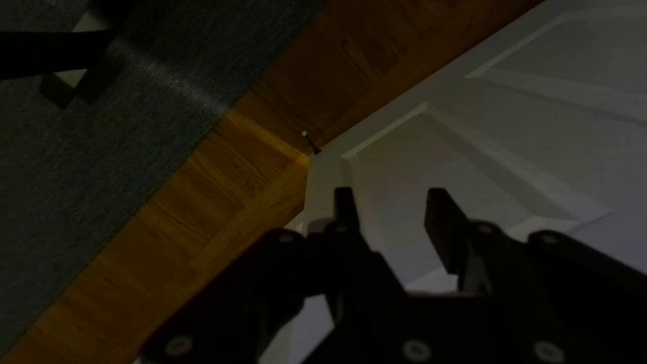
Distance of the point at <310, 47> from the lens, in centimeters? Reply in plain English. The camera is 106.6cm from the point at <310, 47>.
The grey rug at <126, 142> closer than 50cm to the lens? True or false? false
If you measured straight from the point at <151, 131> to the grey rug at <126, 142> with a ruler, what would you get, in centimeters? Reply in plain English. Around 8.8cm.
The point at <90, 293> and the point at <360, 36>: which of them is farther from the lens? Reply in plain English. The point at <90, 293> is more distant.
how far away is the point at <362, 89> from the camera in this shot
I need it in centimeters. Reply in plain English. Roughly 111.3cm.
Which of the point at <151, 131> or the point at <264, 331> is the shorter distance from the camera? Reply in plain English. I'd say the point at <264, 331>.
